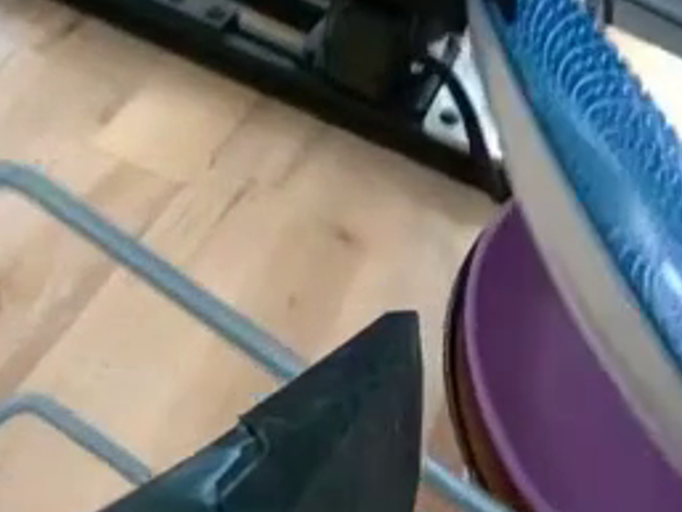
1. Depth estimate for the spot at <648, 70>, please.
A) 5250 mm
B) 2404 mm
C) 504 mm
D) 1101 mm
C)
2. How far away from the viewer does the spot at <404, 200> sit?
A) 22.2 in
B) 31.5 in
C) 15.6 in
C)
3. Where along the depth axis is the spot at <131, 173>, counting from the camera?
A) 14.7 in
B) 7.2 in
A)
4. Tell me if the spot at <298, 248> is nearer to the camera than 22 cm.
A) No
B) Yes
A)
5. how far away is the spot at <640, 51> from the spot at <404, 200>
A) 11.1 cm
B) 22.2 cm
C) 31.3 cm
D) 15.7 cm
B)
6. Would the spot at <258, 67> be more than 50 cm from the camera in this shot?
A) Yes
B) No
B)
